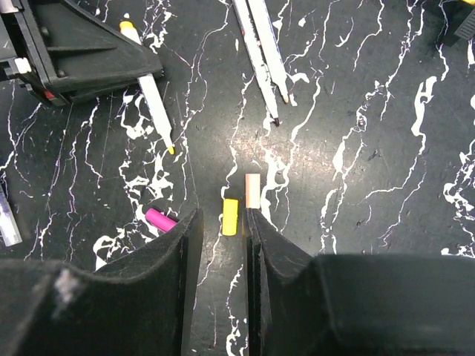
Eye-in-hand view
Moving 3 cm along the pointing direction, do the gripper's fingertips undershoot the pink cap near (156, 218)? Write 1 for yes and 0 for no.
1
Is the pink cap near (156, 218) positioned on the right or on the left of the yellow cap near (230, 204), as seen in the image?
Left.
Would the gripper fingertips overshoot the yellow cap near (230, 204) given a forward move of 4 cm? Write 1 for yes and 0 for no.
0
